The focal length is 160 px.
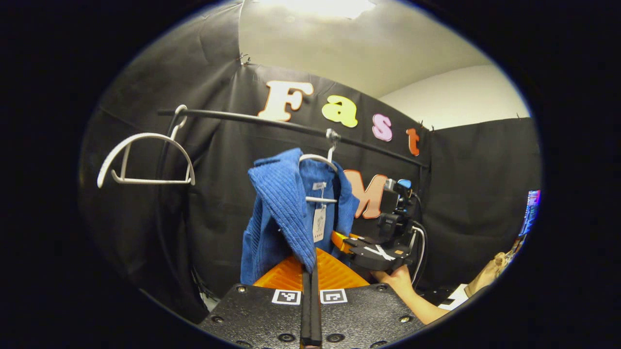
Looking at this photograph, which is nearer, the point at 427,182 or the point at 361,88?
the point at 427,182

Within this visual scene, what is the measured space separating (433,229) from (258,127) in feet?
4.11

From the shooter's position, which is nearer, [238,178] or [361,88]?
[238,178]

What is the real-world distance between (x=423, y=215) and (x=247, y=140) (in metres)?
1.18

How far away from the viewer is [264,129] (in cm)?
69.4

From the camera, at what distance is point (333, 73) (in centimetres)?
172.0

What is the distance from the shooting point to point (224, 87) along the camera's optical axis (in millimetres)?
599

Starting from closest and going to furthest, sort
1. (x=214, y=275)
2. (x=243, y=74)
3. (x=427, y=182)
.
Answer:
(x=214, y=275), (x=243, y=74), (x=427, y=182)

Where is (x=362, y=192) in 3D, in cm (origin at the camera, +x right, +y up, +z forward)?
(29.2, -9.7, 81.2)

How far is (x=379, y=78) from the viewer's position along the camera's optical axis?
1.62 m

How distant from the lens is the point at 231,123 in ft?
2.12

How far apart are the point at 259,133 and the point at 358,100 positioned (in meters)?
0.69

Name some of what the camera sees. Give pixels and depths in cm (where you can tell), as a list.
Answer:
- blue ribbed garment [281, 213]
- white hanger [320, 160]
- black rail [271, 122]: 30.7 cm
- paper tag [318, 224]

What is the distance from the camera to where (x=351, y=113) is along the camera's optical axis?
2.772ft

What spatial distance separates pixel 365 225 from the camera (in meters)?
0.83

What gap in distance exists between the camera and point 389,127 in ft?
3.12

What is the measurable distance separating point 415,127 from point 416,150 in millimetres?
267

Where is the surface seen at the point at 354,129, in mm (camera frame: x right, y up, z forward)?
(266, 321, 849)
